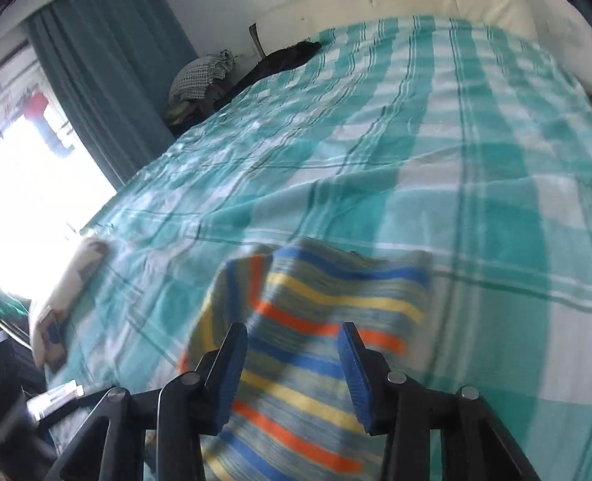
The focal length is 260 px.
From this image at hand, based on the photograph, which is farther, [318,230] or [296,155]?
[296,155]

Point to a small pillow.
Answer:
[67, 286]

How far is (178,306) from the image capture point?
0.950 ft

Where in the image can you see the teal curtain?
[112,70]

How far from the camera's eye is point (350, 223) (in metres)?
0.266

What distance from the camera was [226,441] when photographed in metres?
0.151

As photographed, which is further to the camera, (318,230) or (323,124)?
(323,124)

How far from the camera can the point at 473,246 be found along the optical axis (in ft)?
0.610

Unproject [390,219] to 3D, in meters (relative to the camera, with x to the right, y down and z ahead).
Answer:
(0.096, -0.022, 0.246)

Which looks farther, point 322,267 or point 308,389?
point 322,267

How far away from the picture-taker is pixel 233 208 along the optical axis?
1.207 feet

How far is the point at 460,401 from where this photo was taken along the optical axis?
0.060 metres

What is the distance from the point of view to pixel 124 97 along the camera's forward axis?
52.80 inches

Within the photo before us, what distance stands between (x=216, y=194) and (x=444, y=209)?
0.378 meters

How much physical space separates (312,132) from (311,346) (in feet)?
1.509

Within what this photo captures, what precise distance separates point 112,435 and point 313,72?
1297 millimetres

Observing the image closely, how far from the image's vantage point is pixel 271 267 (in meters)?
0.237

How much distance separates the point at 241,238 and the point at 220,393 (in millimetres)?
266

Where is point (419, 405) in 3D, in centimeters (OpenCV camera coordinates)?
(3.9, 5.0, 6.0)
